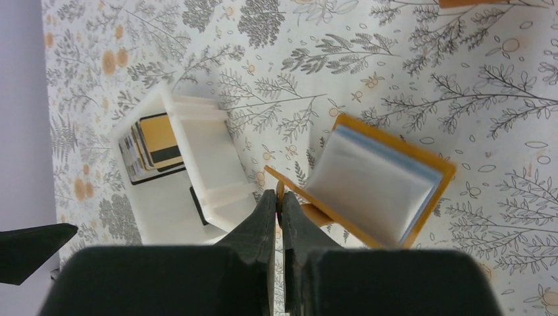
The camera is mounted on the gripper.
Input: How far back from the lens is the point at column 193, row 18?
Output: 34.5 cm.
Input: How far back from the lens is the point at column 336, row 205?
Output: 24.1 cm.
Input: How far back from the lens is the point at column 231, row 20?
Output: 31.5 cm.
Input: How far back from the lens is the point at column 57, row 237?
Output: 23.7 cm.
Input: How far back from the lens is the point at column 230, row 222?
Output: 26.7 cm.
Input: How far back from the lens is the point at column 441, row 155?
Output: 22.1 cm.
